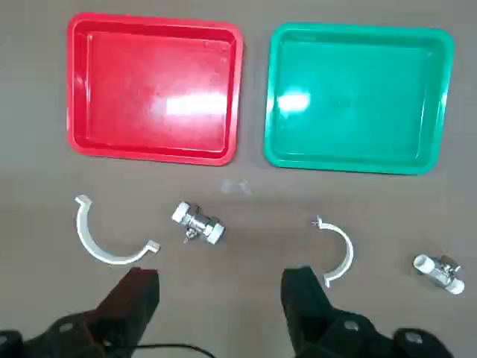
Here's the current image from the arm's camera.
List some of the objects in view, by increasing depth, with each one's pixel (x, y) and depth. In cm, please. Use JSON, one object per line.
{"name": "green tray", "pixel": [341, 98], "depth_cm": 56.3}
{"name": "metal valve", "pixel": [197, 224], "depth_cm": 56.8}
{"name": "metal valve", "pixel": [443, 271], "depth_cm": 57.4}
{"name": "red tray", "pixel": [139, 88], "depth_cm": 57.7}
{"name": "white curved plastic clip", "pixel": [341, 269], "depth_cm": 59.7}
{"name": "white curved plastic clip", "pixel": [85, 203], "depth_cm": 60.8}

